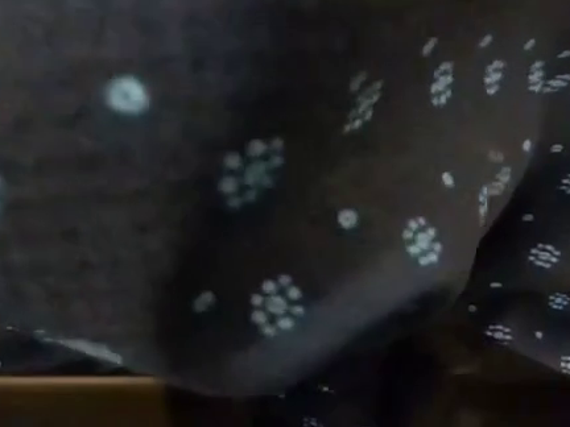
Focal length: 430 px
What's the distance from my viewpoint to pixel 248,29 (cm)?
5.1
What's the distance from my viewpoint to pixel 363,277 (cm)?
6.3
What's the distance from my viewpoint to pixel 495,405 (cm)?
4.8
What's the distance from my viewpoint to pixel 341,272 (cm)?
6.2
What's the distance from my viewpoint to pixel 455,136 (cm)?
7.2
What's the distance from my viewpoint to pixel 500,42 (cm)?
7.6
